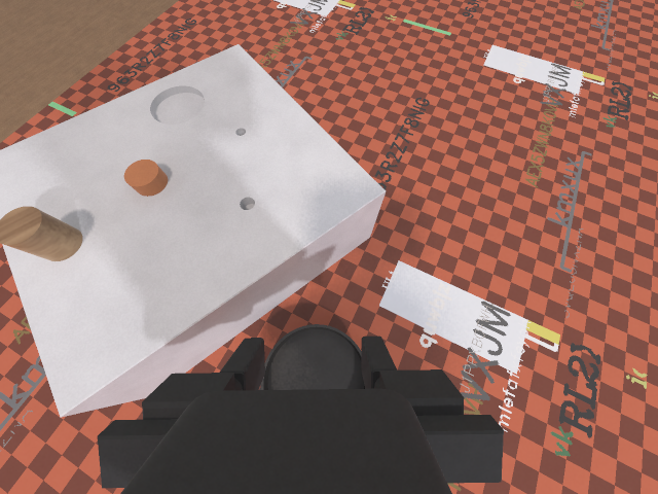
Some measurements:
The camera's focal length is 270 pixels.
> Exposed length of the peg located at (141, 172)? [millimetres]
8 millimetres.
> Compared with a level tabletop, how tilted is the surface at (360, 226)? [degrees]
90°.
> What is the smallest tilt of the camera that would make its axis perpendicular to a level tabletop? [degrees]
22°.
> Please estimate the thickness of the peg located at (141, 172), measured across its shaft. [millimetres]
16 millimetres.
